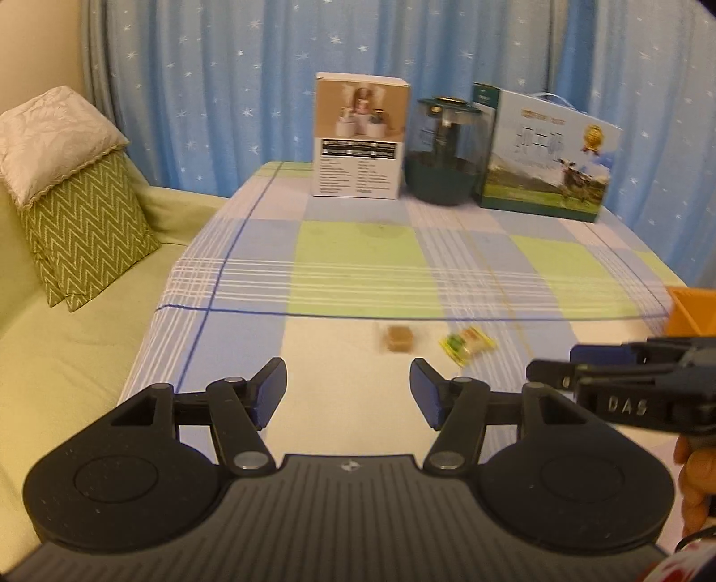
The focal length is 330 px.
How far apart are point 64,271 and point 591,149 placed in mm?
1250

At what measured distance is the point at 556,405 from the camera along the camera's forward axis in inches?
3.02

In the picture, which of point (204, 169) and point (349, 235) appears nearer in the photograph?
point (349, 235)

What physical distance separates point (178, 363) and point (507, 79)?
0.737 m

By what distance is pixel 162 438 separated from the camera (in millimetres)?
60

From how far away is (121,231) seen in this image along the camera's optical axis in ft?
2.678

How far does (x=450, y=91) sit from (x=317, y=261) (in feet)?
2.031

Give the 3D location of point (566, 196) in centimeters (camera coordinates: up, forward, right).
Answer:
(15.8, 49.8, 39.2)

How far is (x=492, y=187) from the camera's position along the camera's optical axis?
496 mm

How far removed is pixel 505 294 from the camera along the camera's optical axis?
13.33 inches

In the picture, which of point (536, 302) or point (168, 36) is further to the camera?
point (168, 36)

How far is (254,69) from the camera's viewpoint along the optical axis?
73.7cm

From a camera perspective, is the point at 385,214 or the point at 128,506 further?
the point at 385,214

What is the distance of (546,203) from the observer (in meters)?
0.508

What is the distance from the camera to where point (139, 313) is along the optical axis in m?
0.734

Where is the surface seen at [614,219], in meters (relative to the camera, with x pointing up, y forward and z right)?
(0.144, 0.566, 0.593)

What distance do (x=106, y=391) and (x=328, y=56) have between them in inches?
36.52

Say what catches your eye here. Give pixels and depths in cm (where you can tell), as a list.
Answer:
- checked tablecloth (358,251): 38.6 cm
- orange bin (692,311)
